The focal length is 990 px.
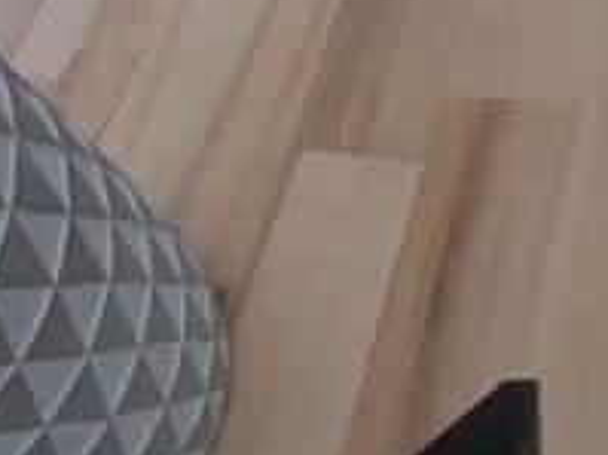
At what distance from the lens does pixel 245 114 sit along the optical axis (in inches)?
13.61

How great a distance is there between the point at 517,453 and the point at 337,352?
0.21 meters

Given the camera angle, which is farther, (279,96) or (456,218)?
(279,96)

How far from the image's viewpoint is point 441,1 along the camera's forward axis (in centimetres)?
34.2

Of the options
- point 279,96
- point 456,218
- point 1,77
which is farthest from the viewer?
point 279,96

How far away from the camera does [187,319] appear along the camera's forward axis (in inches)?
10.90

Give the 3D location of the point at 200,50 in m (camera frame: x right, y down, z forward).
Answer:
(-0.033, -0.061, 0.367)

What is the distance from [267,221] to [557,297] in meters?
0.10

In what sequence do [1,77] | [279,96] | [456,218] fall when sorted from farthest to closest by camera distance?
1. [279,96]
2. [456,218]
3. [1,77]

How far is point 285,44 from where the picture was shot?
35.5 cm

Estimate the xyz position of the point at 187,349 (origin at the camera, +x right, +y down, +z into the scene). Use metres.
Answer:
(-0.028, 0.032, 0.274)

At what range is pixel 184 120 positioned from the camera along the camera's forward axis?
353 mm

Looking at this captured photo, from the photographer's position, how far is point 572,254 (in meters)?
0.28

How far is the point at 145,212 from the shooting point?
0.912ft

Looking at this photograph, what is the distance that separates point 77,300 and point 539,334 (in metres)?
0.12

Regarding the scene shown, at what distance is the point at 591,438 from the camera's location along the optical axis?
0.25 meters

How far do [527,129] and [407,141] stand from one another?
0.04m

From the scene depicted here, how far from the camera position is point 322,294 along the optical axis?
0.996 ft

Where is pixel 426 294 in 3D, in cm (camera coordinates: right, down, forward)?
(3.6, 2.0, 29.1)

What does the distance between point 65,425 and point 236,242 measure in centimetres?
10.1

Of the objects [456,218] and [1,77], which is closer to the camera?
[1,77]

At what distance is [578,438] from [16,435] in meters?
0.13
